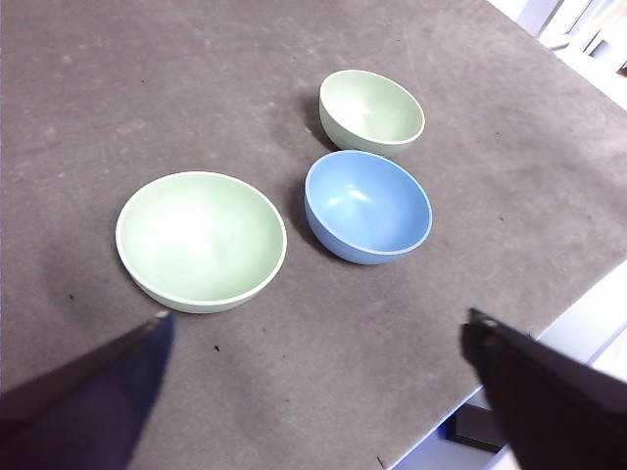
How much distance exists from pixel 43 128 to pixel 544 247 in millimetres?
594

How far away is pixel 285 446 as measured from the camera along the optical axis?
34.5 centimetres

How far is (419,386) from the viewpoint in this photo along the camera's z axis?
97 mm

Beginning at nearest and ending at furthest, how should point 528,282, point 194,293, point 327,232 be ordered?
point 194,293 → point 327,232 → point 528,282

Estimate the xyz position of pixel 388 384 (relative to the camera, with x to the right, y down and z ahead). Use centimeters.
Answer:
(6.0, 13.3, 39.9)

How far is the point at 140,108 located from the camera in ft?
1.698

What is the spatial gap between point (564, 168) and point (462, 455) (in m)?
0.724

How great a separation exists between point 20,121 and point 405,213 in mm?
413

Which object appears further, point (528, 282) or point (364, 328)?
point (528, 282)

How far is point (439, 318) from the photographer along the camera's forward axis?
45.8cm

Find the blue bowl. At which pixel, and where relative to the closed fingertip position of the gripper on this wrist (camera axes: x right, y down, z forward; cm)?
[366, 206], offset (5.3, -6.1, 37.8)

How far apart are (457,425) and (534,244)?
1.797ft

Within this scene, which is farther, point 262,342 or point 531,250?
point 531,250

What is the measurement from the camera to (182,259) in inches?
16.00

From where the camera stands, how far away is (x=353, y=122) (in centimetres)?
61.6

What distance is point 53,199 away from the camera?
1.367ft

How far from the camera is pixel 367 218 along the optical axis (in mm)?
502

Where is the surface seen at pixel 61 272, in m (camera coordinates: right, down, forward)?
(-0.219, 0.031, 0.378)
